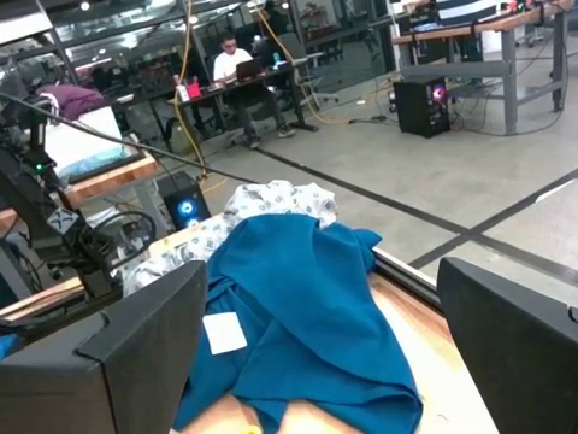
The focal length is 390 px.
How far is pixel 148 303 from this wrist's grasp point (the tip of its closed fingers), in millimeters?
51

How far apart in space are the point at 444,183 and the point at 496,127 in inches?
41.48

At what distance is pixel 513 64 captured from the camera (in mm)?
2862

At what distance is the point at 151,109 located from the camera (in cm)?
452.1

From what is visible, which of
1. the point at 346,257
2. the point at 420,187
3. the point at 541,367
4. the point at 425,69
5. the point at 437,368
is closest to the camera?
the point at 541,367

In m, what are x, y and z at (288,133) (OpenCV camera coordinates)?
(-0.005, -1.062, 4.999)

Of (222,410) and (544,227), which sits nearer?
(222,410)

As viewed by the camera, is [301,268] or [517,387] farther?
[301,268]

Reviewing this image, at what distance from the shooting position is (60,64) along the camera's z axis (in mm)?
4119

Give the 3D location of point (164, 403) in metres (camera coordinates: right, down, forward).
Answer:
(-0.025, 0.037, 0.077)

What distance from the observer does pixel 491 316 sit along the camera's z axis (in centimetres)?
8.4

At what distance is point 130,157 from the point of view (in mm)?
1729

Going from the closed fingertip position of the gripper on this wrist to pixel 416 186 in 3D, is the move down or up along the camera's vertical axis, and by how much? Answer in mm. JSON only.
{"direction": "up", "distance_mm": 233}

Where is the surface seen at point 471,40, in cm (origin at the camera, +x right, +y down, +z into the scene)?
(147.9, -142.8, 313.9)

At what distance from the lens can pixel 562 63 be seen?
3.163m

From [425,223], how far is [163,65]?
367.2cm

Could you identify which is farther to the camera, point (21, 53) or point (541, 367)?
point (21, 53)

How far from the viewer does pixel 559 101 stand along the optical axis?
10.539ft

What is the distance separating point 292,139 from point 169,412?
15.619 feet

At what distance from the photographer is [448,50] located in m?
3.293

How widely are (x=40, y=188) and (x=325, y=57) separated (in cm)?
479.7

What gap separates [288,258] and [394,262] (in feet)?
0.493

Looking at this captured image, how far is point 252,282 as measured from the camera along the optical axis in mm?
480

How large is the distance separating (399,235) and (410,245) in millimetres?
128

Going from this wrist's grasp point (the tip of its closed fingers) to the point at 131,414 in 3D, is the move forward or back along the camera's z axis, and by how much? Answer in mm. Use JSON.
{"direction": "back", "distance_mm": 45}

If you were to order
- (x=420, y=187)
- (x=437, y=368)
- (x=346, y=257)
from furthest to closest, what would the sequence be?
1. (x=420, y=187)
2. (x=346, y=257)
3. (x=437, y=368)

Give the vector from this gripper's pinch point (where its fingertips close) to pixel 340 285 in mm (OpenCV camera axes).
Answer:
(52, 66, 383)
